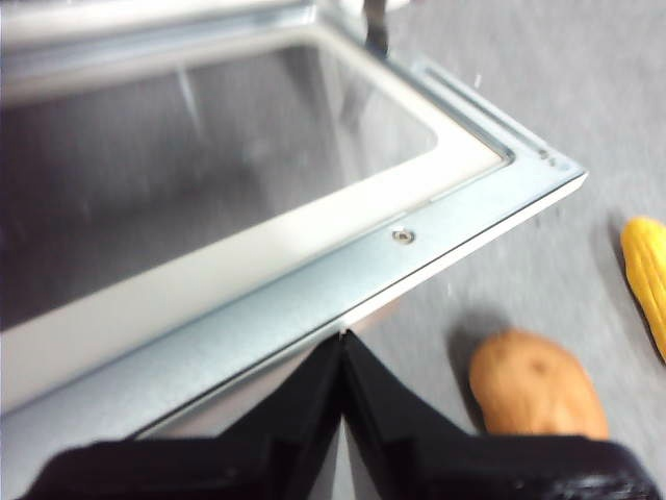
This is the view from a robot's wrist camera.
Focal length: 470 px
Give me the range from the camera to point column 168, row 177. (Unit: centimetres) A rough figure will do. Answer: The depth is 22 cm.
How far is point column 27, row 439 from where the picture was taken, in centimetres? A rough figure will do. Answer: That's 11 cm.
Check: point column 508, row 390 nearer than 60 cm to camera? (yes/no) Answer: yes
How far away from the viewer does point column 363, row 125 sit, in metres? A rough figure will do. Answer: That's 0.24 m.
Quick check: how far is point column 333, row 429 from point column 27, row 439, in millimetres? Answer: 69 mm or so.
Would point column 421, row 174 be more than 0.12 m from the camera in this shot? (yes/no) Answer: yes
